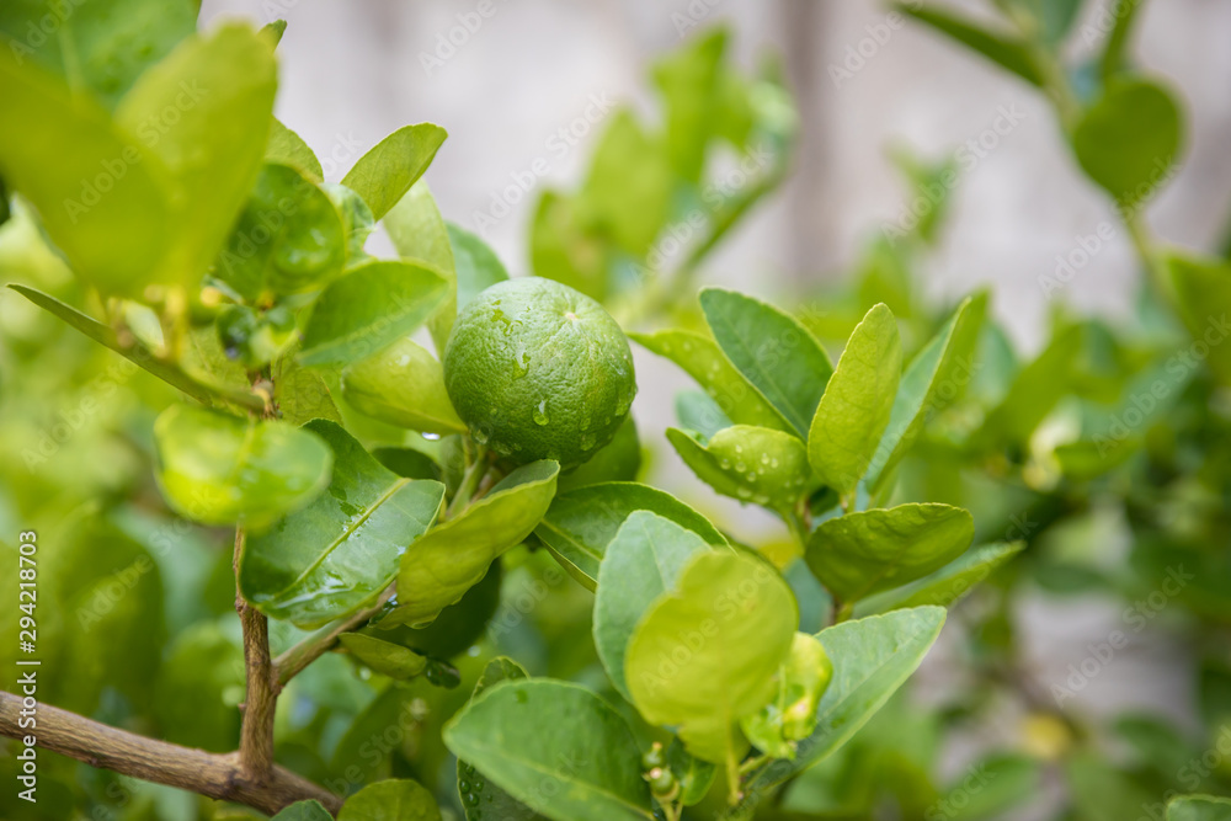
(1) 2.6in of clearance, enough for the young light green leaf at (204, 137)? Yes or no?
Solution: yes
(2) 2.4in of clearance, enough for the green lime? Yes or no?
Solution: yes
(3) Measure the green lime at (538, 371) to the young light green leaf at (204, 137), straight line. In inches, please.
Solution: 3.3in
(4) Longest visible extent of the young light green leaf at (204, 137) (inches)?
Solution: 1.8in
